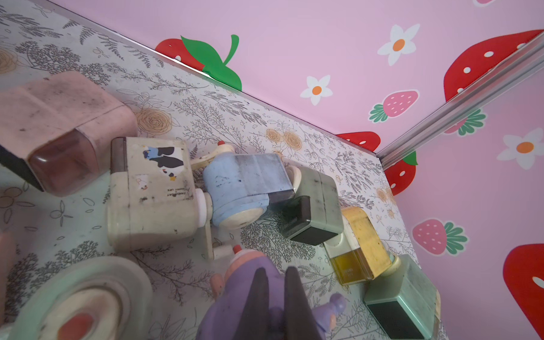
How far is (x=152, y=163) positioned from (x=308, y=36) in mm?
292

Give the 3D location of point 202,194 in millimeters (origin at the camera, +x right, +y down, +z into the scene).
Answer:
(-66, 21, 192)

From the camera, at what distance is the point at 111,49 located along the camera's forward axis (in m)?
0.28

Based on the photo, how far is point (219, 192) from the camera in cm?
19.8

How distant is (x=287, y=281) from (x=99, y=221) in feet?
0.60

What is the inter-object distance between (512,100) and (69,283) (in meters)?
0.61

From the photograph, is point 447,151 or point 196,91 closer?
point 196,91

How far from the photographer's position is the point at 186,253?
19.8 centimetres

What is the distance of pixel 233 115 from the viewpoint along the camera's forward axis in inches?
13.06

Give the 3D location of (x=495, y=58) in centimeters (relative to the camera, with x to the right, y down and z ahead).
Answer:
(38.8, -18.0, 34.2)

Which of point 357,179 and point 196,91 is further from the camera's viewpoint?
point 357,179

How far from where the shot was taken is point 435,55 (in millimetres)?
340

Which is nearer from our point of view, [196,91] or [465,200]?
[196,91]

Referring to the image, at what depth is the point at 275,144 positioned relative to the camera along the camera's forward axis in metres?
0.35

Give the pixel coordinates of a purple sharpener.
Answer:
(239,301)

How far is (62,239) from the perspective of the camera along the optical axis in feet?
0.53

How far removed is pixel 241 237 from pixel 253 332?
0.580ft

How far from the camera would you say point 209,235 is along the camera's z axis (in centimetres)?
19.9
